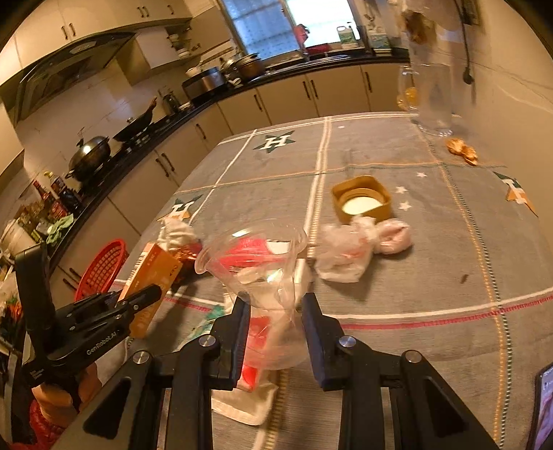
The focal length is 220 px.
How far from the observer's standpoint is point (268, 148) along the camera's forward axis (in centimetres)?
49.2

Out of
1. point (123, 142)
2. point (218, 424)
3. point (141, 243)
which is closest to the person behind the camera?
point (218, 424)

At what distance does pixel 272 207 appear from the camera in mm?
324

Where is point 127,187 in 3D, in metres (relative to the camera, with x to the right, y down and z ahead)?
(-0.721, -0.193, 0.894)

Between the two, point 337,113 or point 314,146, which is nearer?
point 314,146

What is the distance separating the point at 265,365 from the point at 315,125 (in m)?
0.52

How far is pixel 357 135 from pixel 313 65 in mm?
1153

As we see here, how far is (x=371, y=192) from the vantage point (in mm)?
266

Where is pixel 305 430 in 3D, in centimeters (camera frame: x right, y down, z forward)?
(2.4, 15.8, 11.6)

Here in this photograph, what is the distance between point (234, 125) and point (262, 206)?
1.55 m

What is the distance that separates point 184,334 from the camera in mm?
213

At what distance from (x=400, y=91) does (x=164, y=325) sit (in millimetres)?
605

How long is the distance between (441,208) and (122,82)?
6.798 ft

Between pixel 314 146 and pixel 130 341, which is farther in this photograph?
pixel 314 146

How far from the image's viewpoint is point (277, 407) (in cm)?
13.7

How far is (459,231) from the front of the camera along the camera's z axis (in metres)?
0.19

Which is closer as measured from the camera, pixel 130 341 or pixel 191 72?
pixel 130 341

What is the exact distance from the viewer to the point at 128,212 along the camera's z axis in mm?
900

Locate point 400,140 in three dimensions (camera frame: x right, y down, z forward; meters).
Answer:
(0.236, -0.166, 0.355)

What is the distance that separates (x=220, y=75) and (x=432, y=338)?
77.03 inches

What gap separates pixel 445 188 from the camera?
24.1 centimetres

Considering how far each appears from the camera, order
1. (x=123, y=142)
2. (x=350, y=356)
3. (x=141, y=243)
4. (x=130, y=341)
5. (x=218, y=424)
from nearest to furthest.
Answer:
(x=350, y=356) → (x=218, y=424) → (x=130, y=341) → (x=141, y=243) → (x=123, y=142)

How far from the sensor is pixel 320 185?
0.33 m
